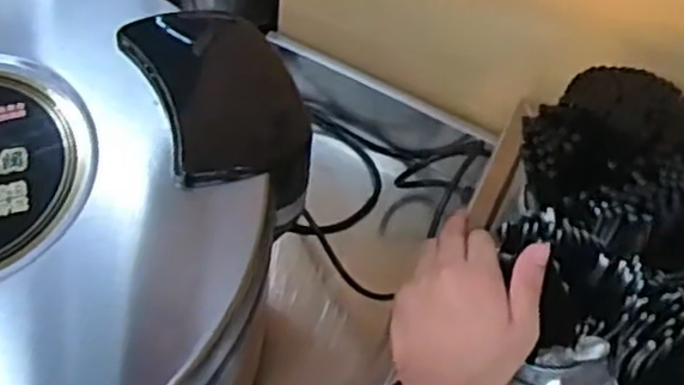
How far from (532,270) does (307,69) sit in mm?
490

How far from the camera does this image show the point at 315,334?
0.884m

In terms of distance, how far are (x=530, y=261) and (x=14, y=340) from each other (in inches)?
19.94

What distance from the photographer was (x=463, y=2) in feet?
2.574

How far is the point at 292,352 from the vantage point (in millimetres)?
889

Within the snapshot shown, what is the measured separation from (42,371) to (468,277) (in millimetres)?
472

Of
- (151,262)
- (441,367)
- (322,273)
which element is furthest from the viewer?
(322,273)

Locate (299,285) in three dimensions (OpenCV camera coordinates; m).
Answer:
(-0.048, 0.101, 0.883)

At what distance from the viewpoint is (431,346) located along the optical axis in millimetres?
599

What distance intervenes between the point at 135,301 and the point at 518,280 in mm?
371

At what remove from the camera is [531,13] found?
2.508ft

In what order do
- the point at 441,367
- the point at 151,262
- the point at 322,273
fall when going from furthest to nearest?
the point at 322,273 > the point at 151,262 > the point at 441,367

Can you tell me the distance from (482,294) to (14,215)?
1.110 feet

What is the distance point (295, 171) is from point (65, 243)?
309 mm

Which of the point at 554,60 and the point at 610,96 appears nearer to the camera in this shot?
the point at 610,96

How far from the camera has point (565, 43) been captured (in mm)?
780

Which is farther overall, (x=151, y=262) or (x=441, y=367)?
(x=151, y=262)

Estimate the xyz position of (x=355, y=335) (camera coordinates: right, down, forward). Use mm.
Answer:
(13, 155, 895)

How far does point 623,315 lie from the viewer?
61.4 cm

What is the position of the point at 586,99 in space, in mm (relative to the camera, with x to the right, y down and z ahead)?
(188, -73, 631)

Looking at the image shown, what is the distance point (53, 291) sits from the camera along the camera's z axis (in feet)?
2.640

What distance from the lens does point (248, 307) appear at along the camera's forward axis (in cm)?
55.4

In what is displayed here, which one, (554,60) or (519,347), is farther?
(554,60)
